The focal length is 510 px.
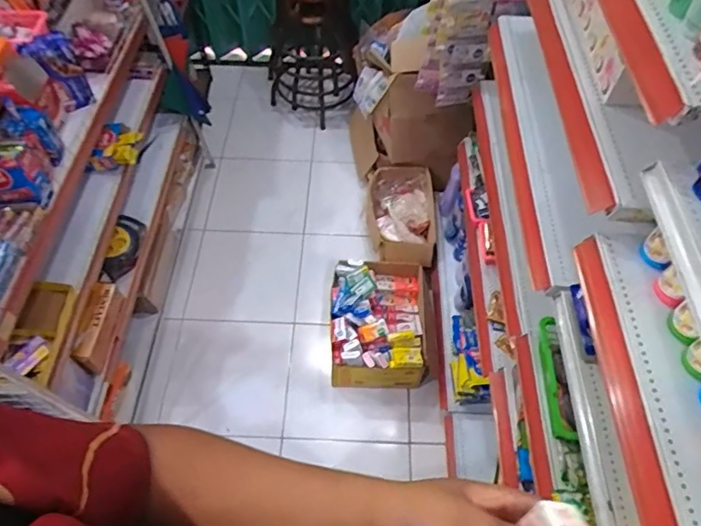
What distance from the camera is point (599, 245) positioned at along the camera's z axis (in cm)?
76.0

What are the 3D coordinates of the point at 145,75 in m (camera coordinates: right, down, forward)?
(-0.663, -0.607, 1.647)

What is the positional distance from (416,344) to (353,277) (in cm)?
30.8

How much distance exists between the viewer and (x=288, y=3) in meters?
1.928

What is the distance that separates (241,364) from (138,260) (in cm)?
46.6

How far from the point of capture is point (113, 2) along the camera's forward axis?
1.562m

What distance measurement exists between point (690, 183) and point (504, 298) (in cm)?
70.9

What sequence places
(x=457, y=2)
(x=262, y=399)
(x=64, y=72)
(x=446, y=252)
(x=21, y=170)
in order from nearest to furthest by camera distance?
1. (x=21, y=170)
2. (x=64, y=72)
3. (x=457, y=2)
4. (x=262, y=399)
5. (x=446, y=252)

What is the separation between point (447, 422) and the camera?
1.535 metres

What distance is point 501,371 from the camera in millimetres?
1217

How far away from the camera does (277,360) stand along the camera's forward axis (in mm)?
1653

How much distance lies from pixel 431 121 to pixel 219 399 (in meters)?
1.203

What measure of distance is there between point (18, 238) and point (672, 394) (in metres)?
1.223

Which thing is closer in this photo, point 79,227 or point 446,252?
point 79,227

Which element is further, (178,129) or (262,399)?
(178,129)

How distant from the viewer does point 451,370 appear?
5.093 ft

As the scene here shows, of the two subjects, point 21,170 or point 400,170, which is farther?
point 400,170

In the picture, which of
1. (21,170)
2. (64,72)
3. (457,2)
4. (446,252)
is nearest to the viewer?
(21,170)

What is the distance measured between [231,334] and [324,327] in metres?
0.328

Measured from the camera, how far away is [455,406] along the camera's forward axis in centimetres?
154.2

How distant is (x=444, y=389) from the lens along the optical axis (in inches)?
63.85

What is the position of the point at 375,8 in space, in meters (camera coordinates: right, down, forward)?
(0.114, -1.151, 2.302)

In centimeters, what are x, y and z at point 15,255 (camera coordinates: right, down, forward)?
(-68.0, -1.5, 103.4)
